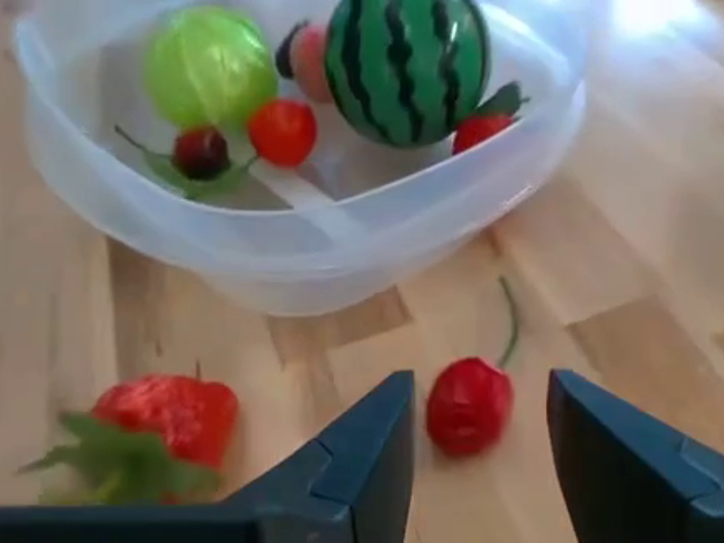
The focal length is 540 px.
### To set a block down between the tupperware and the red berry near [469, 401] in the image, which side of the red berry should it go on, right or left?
Left

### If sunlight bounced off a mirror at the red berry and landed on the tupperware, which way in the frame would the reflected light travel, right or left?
Left

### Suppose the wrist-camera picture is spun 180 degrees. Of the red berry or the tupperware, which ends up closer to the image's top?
The red berry

